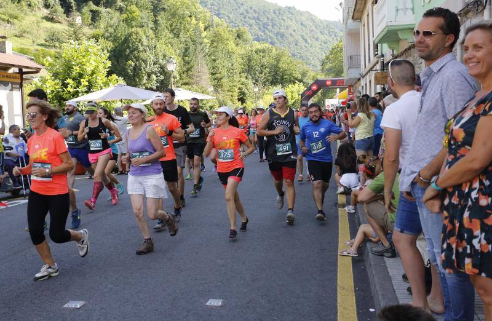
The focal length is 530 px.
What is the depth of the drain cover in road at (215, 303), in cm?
455.9
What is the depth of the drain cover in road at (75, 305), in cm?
461.7
